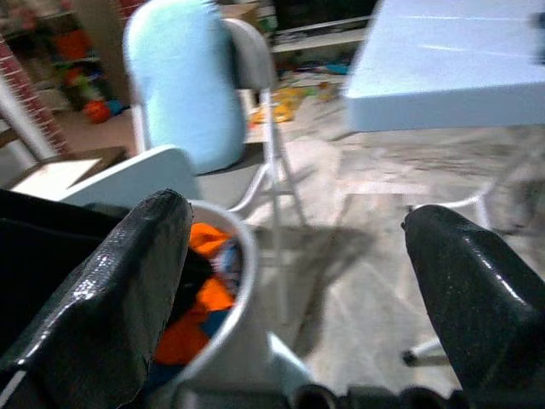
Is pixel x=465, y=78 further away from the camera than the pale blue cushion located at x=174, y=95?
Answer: no
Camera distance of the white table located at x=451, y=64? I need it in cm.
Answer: approx. 36.2 centimeters
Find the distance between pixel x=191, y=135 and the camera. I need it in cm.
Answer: approx. 91.5 centimeters
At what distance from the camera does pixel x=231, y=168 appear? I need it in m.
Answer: approx. 0.930 meters
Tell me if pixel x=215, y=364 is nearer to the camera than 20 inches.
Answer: yes
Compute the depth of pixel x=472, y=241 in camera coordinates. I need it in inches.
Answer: approx. 3.0 inches
